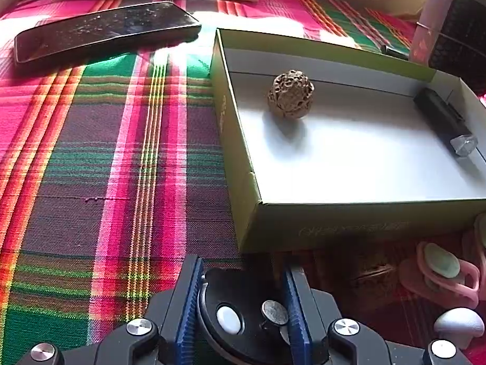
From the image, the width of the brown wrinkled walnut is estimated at 26 mm.
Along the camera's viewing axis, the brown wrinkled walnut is 181 mm out.
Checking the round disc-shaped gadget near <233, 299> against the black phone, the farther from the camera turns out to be the black phone.
